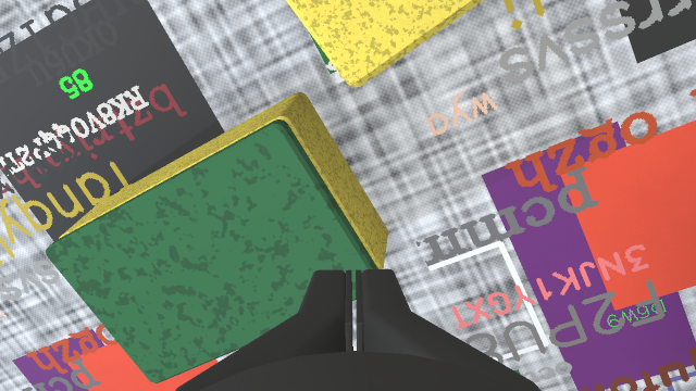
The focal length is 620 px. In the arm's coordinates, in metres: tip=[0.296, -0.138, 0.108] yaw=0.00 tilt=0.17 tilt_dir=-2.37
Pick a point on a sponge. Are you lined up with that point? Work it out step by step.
Sponge: at (221, 240)
Spot straight below the gripper: (383, 160)
Offset right in the picture ≈ -0.045 m
Offset up in the picture ≈ -0.013 m
Picture right, in the arm's axes = (cos(yaw), sin(yaw)) = (cos(0.00), sin(0.00)) = (1.000, 0.000)
Picture up, in the arm's axes = (-sin(yaw), cos(yaw)) = (0.000, 1.000)
Move = offset right * picture right + offset up * picture up = -0.045 * (1.000, 0.000) + (-0.013) * (0.000, 1.000) = (-0.045, -0.013) m
Target = tip + move = (0.296, -0.138) + (-0.045, -0.013) = (0.251, -0.151) m
Distance to move = sqrt((-0.045)^2 + (-0.013)^2) = 0.047 m
Lined up (within 0.02 m)? 0.047 >= 0.02, so no
